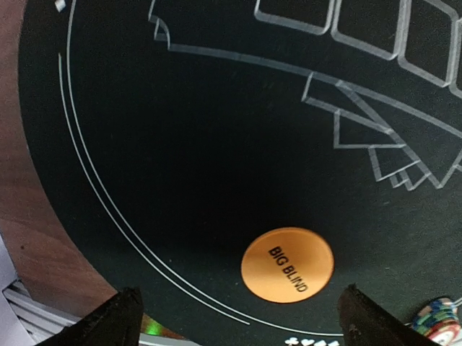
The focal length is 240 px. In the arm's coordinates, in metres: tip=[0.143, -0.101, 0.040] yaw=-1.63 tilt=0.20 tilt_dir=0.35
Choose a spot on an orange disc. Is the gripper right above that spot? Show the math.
Orange disc: at (287, 263)
Where the gripper would land: (245, 263)
Offset right in the image: about 0.022 m
Offset up in the image: about 0.001 m
Image right, in the arm's axes = (cos(yaw), sin(yaw)) = (cos(-1.63), sin(-1.63)) = (-0.059, -0.998)
Image up, in the arm's axes = (-sin(yaw), cos(yaw)) = (0.998, -0.059)
Move = offset right * image right + offset up * image up = 0.022 * (-0.059, -0.998) + 0.001 * (0.998, -0.059) = (0.000, -0.022) m
Target = tip + move = (0.143, -0.101) + (0.000, -0.022) = (0.143, -0.123) m
Distance to move = sqrt(0.000^2 + (-0.022)^2) = 0.022 m
Lined up (within 0.02 m)? 0.022 >= 0.02, so no
